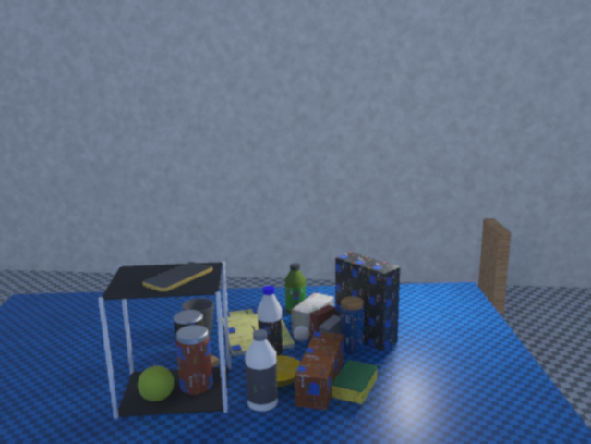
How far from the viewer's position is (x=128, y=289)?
1232 millimetres

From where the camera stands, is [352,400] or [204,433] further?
[352,400]

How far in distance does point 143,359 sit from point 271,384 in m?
0.408

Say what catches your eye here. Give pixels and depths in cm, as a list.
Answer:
- bottle [271, 319]: 143.8 cm
- jar [352, 324]: 147.9 cm
- box [319, 371]: 128.7 cm

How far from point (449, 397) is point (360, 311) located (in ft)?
0.964

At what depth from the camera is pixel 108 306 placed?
1814mm

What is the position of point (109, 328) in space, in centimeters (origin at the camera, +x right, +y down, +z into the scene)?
(-52.9, 30.3, 167.2)

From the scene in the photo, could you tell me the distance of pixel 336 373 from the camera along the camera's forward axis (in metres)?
1.381

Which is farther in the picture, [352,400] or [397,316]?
[397,316]

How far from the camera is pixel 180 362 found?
52.00 inches

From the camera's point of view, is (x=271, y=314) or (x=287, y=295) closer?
(x=271, y=314)

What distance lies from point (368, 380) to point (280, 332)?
0.259 meters

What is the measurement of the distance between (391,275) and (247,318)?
0.458m

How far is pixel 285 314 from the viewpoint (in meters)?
1.739

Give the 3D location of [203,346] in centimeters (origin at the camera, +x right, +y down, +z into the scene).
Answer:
(-20.5, 27.7, 131.1)

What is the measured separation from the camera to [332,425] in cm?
123.3

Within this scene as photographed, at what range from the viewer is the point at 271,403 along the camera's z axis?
128.9 centimetres

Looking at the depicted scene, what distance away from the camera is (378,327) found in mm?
1512
